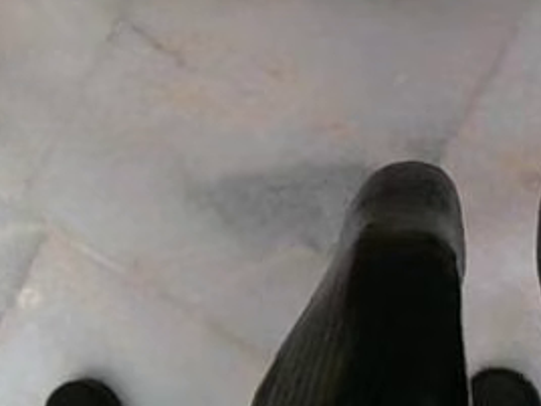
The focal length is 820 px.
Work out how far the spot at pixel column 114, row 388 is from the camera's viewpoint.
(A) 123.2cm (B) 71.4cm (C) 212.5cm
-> B
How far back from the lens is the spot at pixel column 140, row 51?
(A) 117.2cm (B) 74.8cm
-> B
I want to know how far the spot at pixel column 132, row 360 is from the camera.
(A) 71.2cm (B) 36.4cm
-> A
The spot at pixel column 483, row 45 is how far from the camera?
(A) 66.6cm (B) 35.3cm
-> A
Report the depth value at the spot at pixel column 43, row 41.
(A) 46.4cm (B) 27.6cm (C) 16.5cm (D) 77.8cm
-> D
